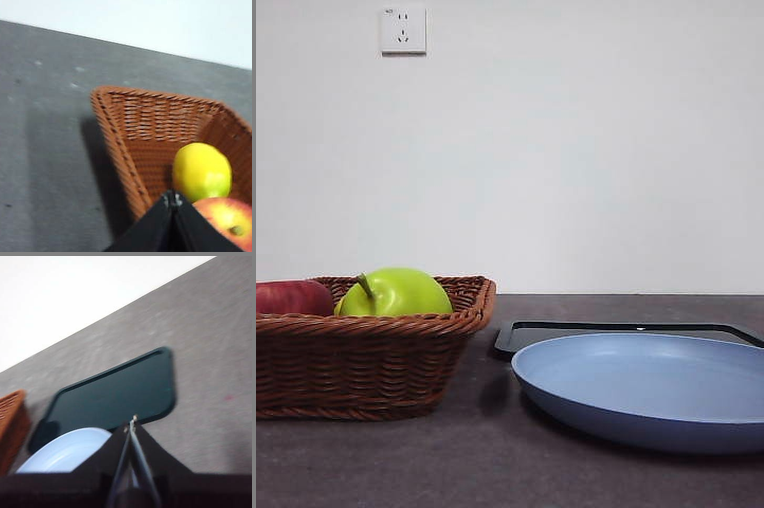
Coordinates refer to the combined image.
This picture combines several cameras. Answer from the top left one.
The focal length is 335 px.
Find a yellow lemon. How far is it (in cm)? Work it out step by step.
Pixel: (202, 171)
Edges: (172, 172), (231, 172)
Apparent size = 231 - 172 = 59 px
Actual size ~ 5.6 cm
Distance from the camera = focal length * actual size / apparent size = 335 * 5.6 / 59 = 31.8 cm
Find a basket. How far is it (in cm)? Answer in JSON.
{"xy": [153, 126], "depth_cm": 42.0}
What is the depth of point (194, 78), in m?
0.721
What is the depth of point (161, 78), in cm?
65.6
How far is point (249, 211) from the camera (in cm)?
24.2
